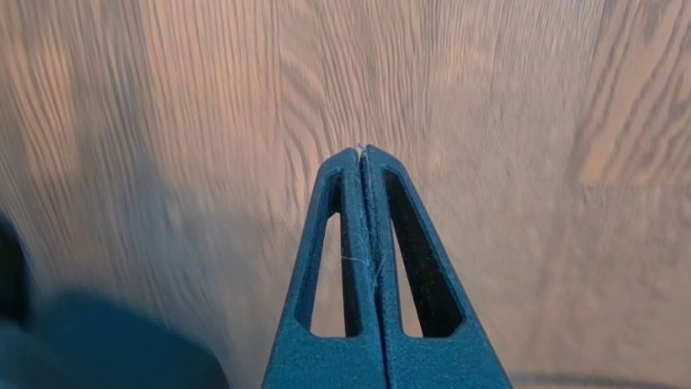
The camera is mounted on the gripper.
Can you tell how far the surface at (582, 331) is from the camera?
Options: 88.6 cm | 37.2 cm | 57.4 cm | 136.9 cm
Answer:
57.4 cm
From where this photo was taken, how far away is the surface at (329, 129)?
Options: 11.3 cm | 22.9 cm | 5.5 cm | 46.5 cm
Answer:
46.5 cm
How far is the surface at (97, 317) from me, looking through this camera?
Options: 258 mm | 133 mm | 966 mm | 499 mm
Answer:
499 mm
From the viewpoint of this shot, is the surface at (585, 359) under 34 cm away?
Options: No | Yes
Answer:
No
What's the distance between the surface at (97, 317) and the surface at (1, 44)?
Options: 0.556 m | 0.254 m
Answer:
0.254 m
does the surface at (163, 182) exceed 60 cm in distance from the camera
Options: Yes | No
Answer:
No
